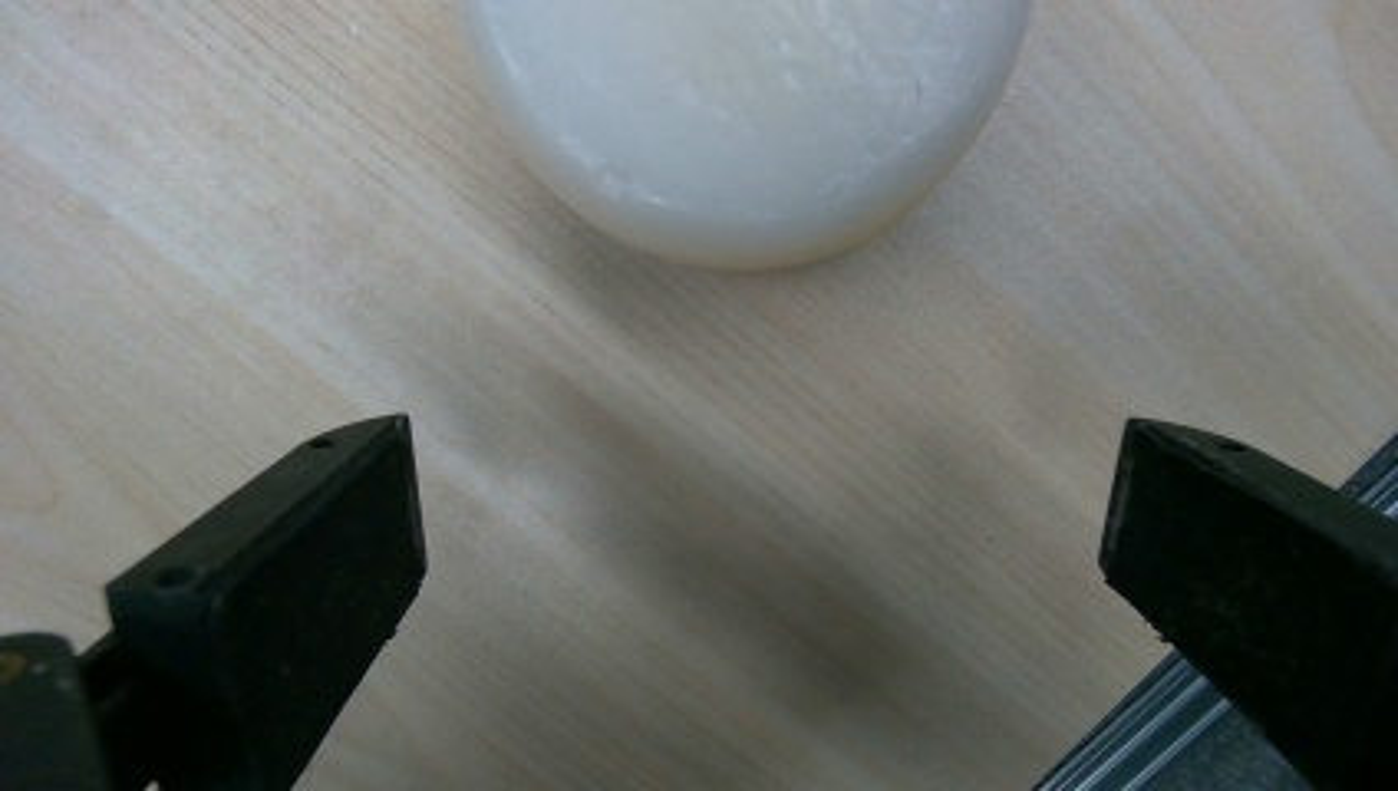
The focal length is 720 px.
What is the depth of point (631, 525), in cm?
12.4
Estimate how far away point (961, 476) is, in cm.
12.1
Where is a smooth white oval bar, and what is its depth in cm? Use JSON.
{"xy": [740, 126], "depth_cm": 7.4}
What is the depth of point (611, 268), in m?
0.115
